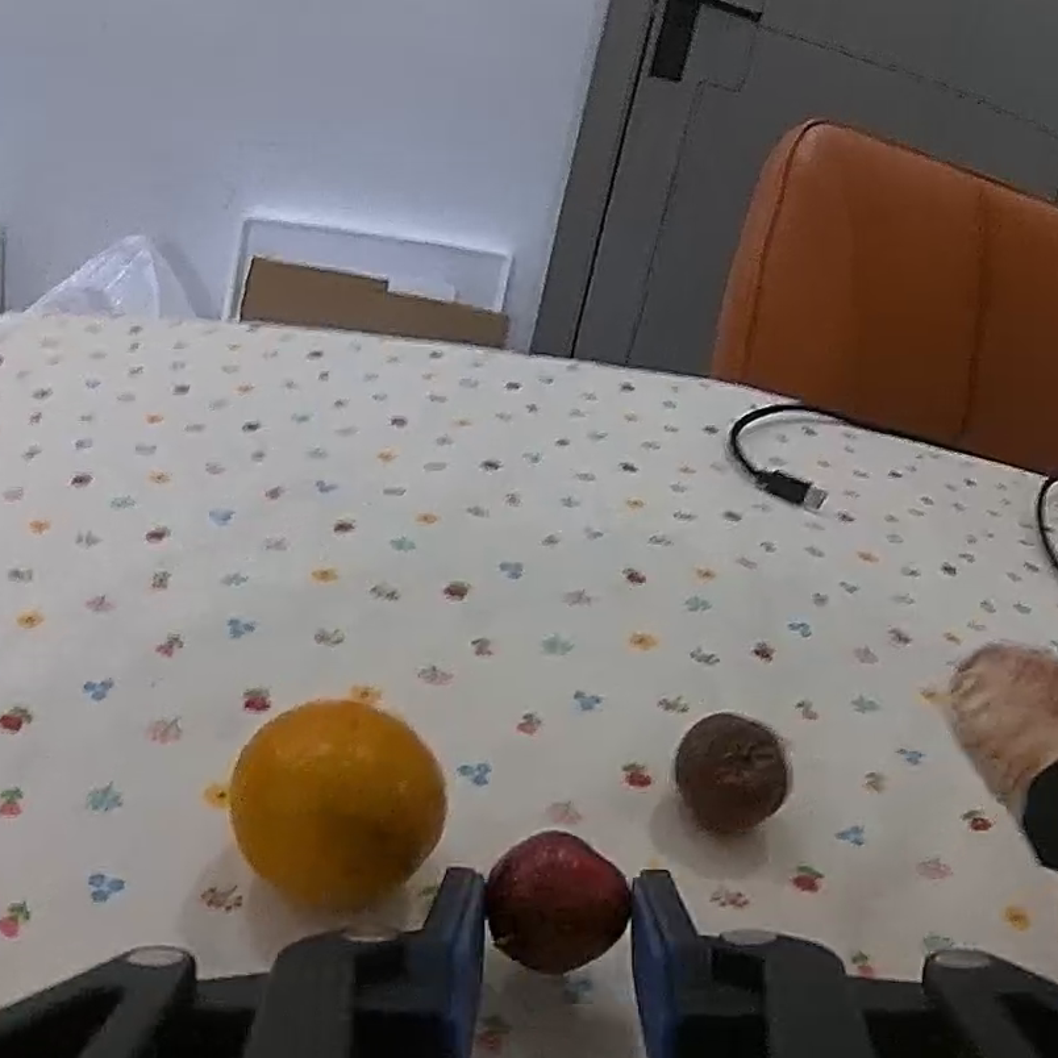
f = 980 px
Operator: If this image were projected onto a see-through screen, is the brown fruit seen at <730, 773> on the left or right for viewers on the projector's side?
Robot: right
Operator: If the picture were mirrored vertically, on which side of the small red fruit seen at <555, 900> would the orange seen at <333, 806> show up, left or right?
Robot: left
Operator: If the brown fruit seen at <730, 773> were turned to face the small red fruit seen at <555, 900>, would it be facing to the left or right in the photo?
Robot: left
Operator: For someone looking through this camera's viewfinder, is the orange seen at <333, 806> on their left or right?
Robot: left
